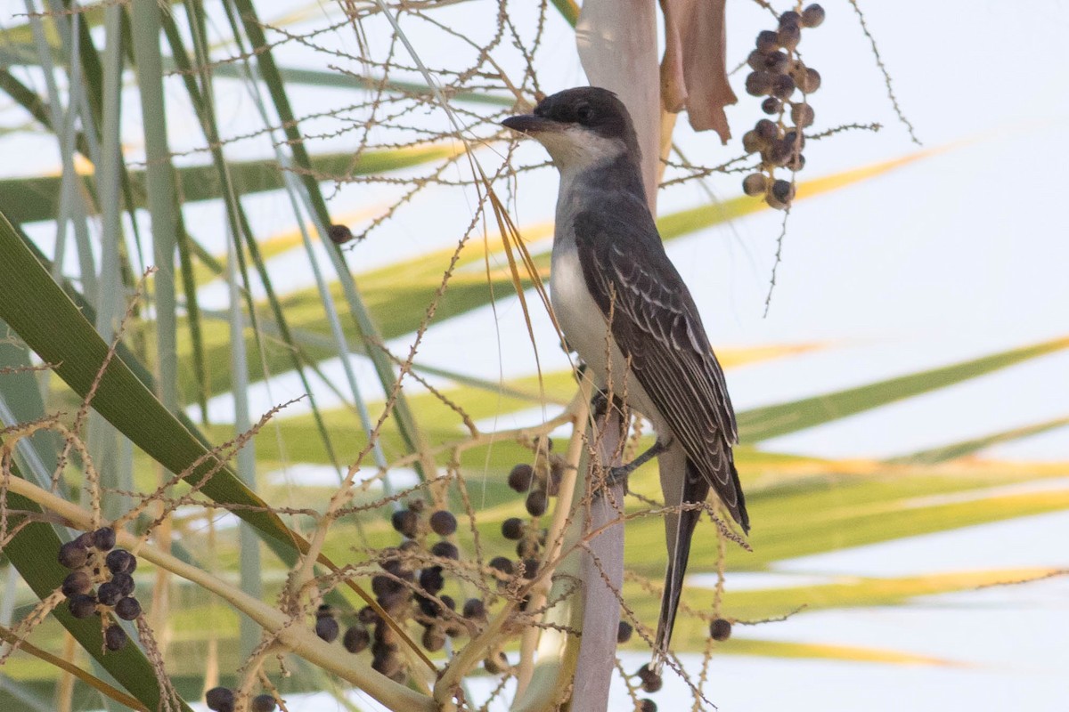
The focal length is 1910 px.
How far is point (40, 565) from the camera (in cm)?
46.5
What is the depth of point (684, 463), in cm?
65.7
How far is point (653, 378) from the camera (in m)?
0.66
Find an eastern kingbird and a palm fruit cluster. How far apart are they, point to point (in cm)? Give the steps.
Eastern kingbird: pixel (640, 317), depth: about 66.4 cm
Palm fruit cluster: pixel (407, 594), depth: about 54.6 cm
Offset across the image: about 10.9 cm
Depth offset = 66.4 - 54.6 = 11.8 cm
Distance = sqrt(offset across the image^2 + depth offset^2) = sqrt(10.9^2 + 11.8^2) = 16.1 cm
